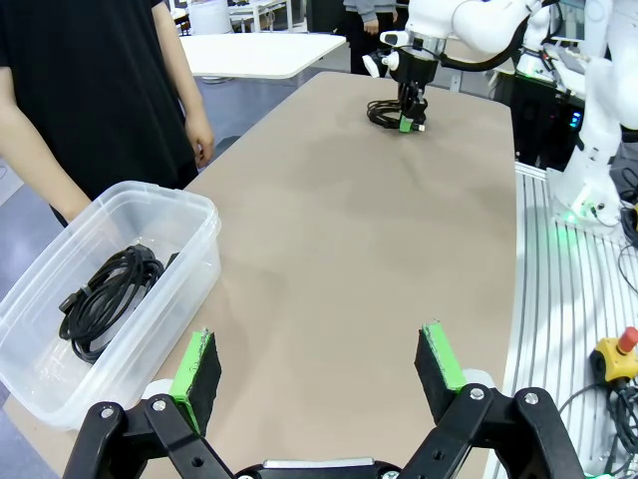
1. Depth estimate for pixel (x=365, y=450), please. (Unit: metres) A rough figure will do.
The camera is 0.34 metres from pixel (x=365, y=450).
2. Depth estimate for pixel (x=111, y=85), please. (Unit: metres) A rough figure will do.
The camera is 0.56 metres from pixel (x=111, y=85).
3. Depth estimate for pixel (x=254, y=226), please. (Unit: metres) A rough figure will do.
The camera is 0.58 metres from pixel (x=254, y=226).
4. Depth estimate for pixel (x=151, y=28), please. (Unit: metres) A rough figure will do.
The camera is 0.61 metres from pixel (x=151, y=28).
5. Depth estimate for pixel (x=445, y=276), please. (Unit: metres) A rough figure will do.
The camera is 0.49 metres from pixel (x=445, y=276).
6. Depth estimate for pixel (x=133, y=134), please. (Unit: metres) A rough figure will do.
The camera is 0.64 metres from pixel (x=133, y=134).
